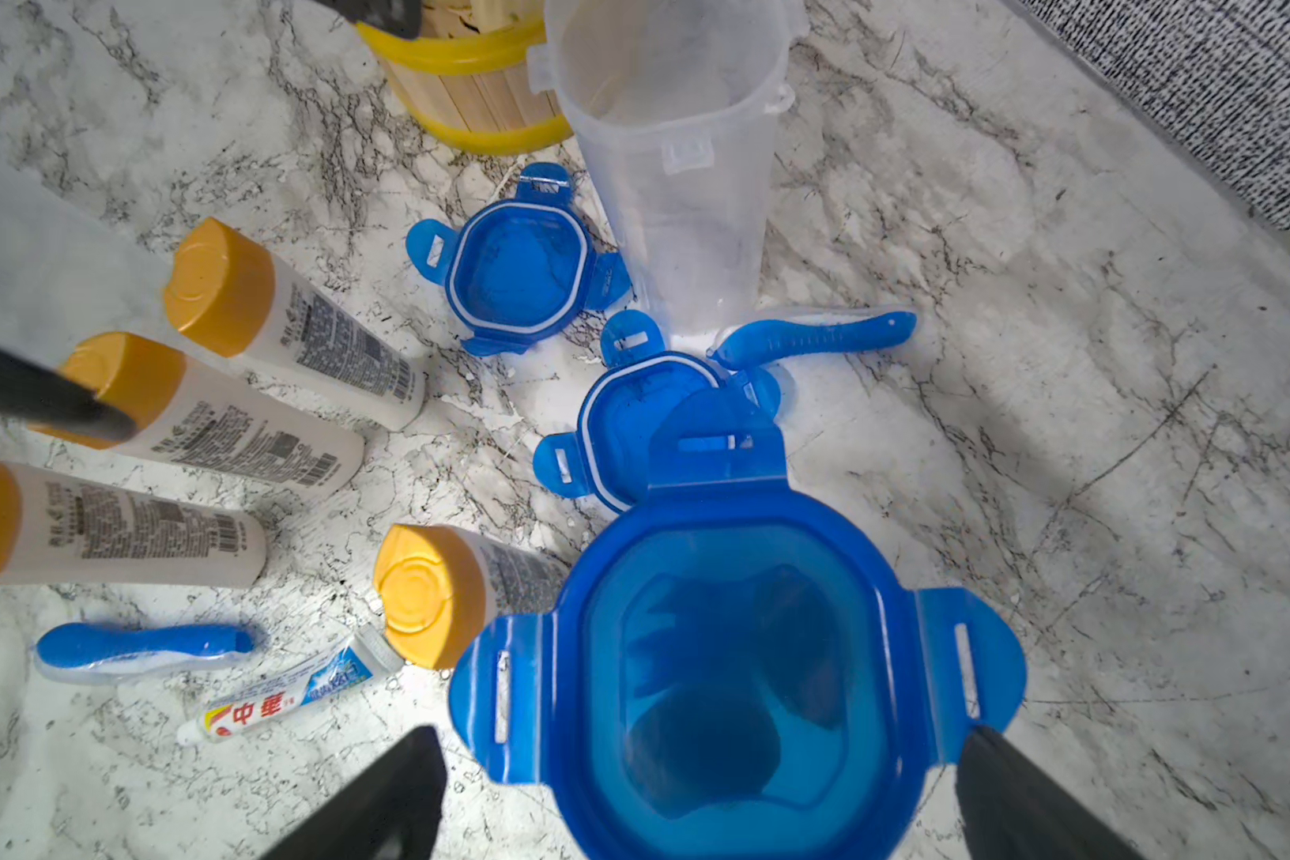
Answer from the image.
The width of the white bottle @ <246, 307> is 3.8 centimetres.
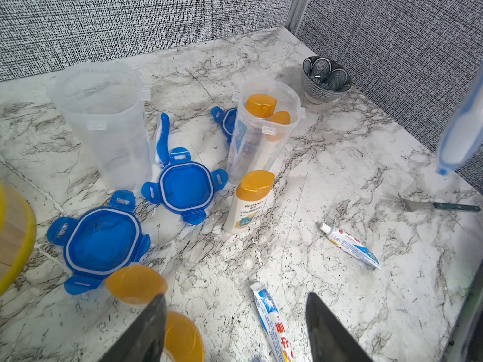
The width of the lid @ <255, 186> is 3.1 centimetres.
